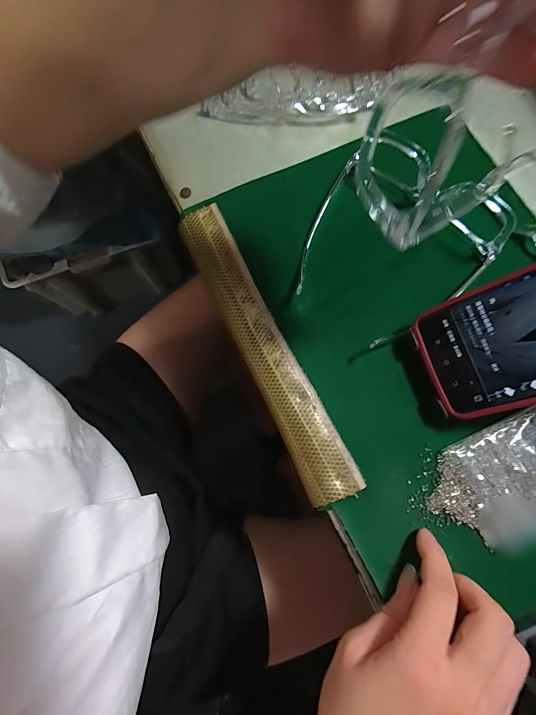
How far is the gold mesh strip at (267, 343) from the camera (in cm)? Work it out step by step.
Edges: (196, 210), (342, 500)
True size ≈ 25.5 cm
Apparent size = sqrt((342 - 196)^2 + (500 - 210)^2) = 325 px
Focal length ≈ 340 px
Distance from the camera = focal length * true size / apparent size = 340 * 25.5 / 325 = 26.7 cm
